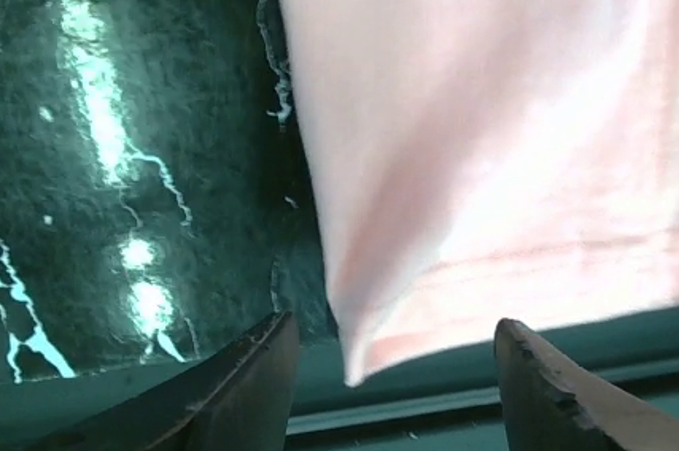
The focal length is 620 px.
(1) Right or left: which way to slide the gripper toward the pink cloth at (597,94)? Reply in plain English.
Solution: The pink cloth at (597,94) lies to the gripper's right.
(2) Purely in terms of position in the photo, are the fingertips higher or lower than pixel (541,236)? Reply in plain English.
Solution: The fingertips are lower in the photo.
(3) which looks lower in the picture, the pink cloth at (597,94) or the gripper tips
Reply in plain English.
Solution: The gripper tips are lower in the picture.
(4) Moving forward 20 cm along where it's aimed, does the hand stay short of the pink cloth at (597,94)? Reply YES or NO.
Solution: NO.
